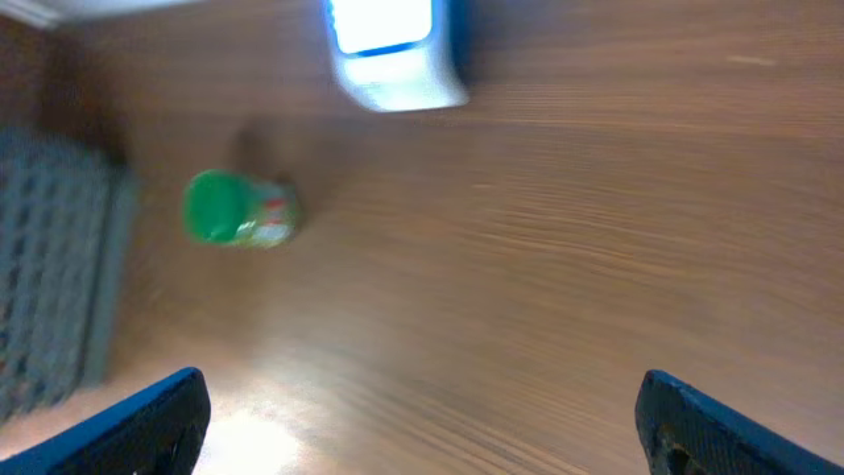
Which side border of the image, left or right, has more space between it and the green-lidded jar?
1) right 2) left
1
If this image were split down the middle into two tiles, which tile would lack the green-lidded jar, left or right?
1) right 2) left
1
